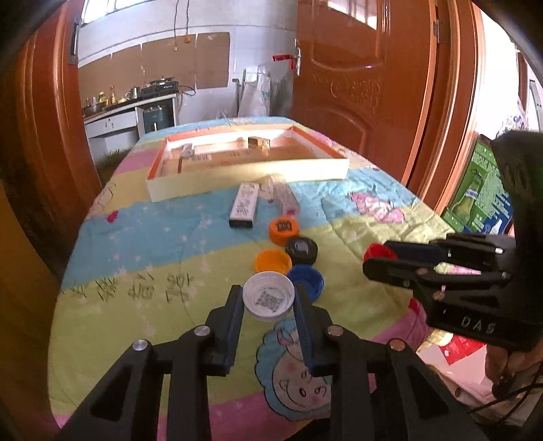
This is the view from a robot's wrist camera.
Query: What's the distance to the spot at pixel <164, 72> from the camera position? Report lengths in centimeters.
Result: 135.9
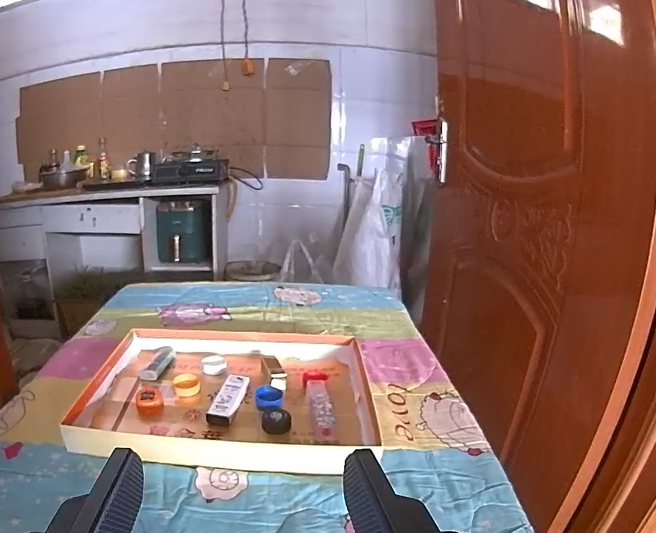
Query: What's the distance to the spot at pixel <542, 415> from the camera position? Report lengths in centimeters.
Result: 69.5
